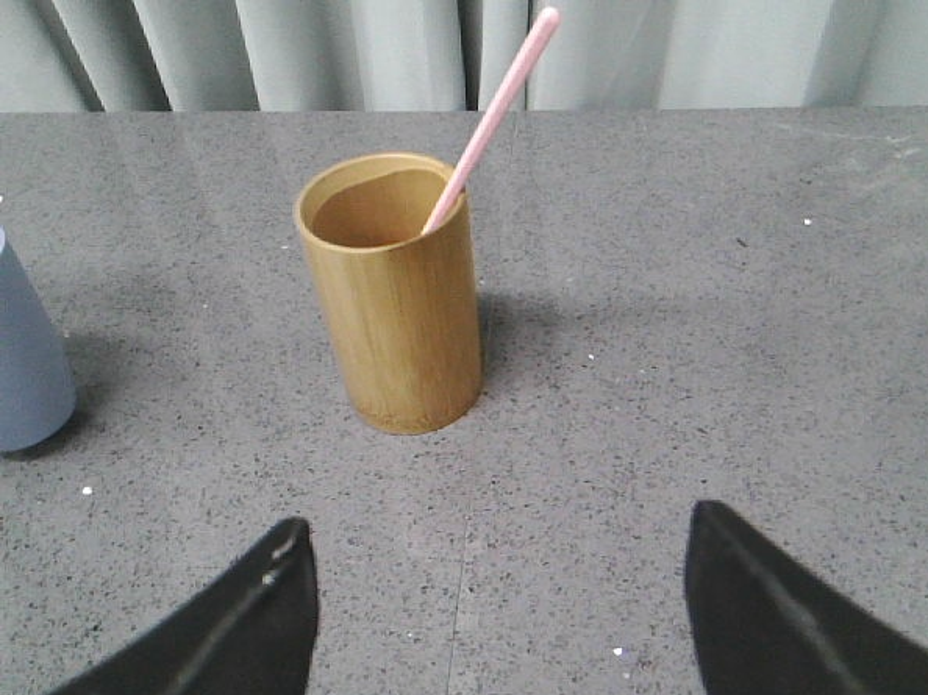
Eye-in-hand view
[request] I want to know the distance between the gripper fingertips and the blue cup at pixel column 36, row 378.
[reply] 36.5 cm
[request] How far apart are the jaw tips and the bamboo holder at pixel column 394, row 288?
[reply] 24.2 cm
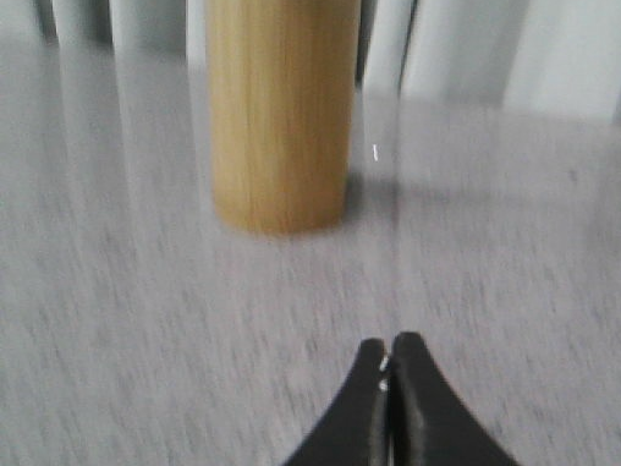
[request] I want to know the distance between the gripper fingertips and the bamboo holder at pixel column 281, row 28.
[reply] 21.7 cm
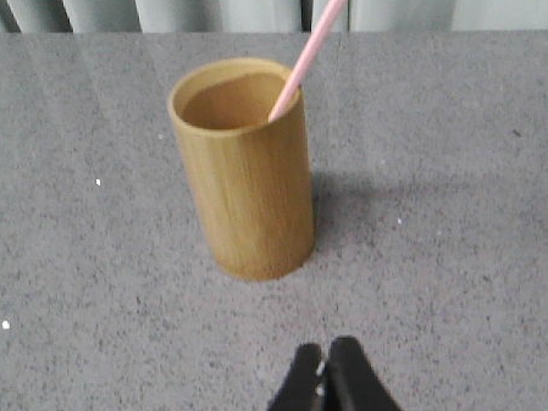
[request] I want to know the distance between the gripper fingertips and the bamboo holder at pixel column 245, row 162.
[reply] 24.4 cm
